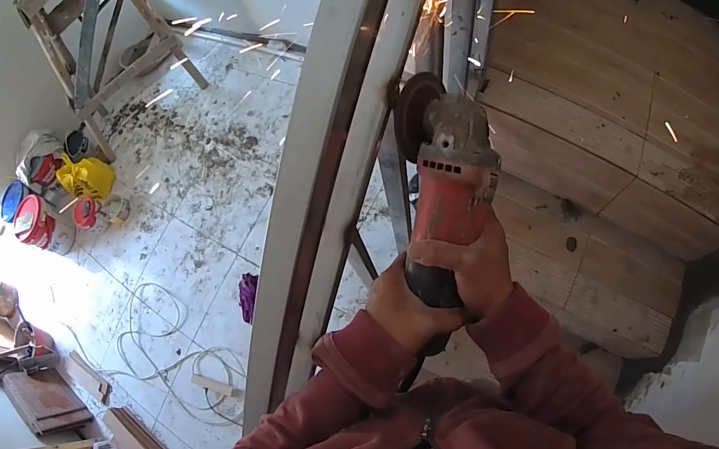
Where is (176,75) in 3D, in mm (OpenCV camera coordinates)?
(-1340, -1063, 2537)

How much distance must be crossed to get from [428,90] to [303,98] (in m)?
0.16

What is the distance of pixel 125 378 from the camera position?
6.014 ft

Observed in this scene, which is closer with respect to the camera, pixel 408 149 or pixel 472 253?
pixel 472 253

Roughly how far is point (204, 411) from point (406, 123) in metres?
1.82

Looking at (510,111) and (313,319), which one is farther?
(510,111)

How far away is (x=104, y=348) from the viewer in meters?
1.92

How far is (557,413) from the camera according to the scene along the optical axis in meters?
0.29

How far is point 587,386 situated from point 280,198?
0.31 meters

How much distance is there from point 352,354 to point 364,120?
0.680 ft

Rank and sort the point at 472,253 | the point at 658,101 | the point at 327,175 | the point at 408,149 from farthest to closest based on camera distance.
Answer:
the point at 658,101 > the point at 408,149 > the point at 472,253 > the point at 327,175

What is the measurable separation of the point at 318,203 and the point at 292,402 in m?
0.19

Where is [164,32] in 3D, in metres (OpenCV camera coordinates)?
(-1.180, -1.127, 1.977)

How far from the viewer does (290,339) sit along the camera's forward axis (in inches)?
13.96

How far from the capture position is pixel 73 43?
1770mm

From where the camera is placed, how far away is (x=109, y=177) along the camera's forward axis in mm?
2223

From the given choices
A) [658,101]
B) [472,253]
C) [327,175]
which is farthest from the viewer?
[658,101]

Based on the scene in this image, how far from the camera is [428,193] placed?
348mm

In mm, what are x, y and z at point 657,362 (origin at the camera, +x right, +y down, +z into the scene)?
(747, 355, 761)

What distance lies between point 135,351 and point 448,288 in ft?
6.94

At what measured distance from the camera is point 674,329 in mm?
755

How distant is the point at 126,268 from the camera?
80.71 inches
